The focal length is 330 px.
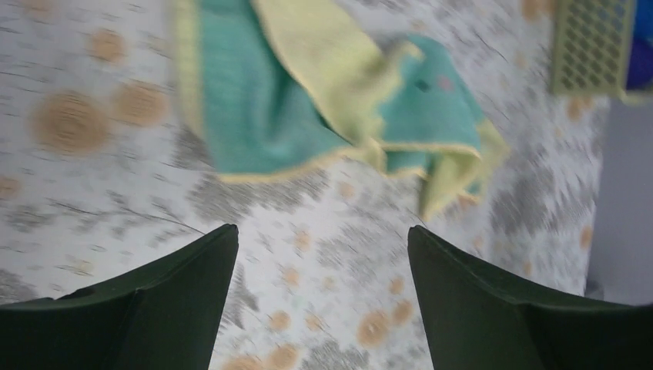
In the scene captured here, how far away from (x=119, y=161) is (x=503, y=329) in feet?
0.78

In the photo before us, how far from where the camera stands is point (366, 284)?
35.0cm

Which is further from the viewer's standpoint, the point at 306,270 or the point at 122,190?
the point at 306,270

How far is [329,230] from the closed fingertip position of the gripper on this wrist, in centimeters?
16.7

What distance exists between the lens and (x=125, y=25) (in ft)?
0.69

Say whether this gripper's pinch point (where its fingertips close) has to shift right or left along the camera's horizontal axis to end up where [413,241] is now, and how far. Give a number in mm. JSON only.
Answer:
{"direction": "right", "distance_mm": 39}

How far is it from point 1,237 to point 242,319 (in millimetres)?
172

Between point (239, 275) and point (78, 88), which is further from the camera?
point (239, 275)

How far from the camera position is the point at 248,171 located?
0.26m

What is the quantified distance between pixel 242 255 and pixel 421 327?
25.5cm

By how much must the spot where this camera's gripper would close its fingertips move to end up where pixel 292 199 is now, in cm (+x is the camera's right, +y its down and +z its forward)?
(-2.8, -1.0, 14.0)

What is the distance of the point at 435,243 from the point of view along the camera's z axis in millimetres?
117

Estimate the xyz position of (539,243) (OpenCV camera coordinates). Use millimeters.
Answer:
(335, 89, 520)

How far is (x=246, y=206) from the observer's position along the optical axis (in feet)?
0.88

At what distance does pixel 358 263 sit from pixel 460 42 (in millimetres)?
264

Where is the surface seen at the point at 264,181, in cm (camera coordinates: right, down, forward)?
(-5.2, -0.5, 27.2)

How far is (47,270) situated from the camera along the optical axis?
0.21 m

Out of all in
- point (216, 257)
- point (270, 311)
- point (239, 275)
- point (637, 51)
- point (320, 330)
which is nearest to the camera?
point (216, 257)

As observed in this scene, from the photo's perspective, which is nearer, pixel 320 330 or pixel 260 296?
pixel 260 296

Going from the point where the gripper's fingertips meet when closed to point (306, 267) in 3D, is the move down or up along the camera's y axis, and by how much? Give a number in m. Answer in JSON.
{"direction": "down", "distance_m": 0.055}

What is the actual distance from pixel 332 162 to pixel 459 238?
215 millimetres

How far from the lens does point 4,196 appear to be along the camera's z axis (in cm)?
19.4

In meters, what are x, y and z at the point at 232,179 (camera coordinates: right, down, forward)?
(-0.072, -0.007, 0.252)

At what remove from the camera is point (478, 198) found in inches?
16.66

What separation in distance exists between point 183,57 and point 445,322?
0.23 meters

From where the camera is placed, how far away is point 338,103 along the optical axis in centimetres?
27.6

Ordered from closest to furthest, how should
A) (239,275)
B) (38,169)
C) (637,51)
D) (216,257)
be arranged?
(216,257) < (38,169) < (239,275) < (637,51)
